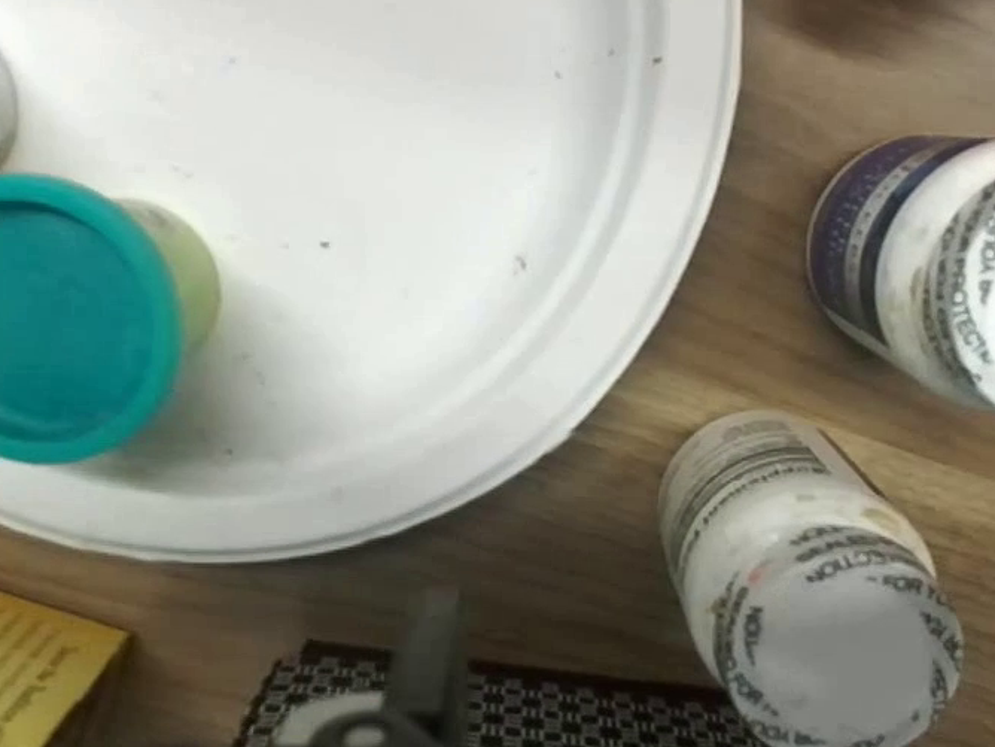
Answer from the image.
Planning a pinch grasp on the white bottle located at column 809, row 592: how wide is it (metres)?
0.043 metres or so.
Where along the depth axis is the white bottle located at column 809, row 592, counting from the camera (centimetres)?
About 17.5 centimetres from the camera.
